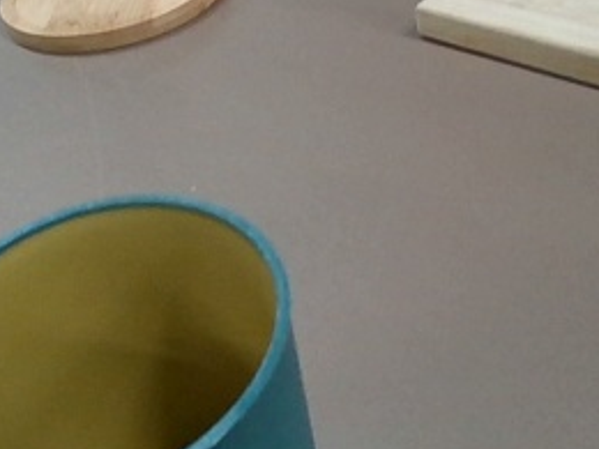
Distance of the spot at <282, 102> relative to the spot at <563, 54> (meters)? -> Approximately 0.127m.
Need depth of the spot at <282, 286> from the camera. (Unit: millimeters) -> Approximately 180mm.
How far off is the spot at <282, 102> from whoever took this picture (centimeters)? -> Approximately 41.4cm.
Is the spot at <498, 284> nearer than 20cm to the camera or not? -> No.
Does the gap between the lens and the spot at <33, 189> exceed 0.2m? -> Yes.
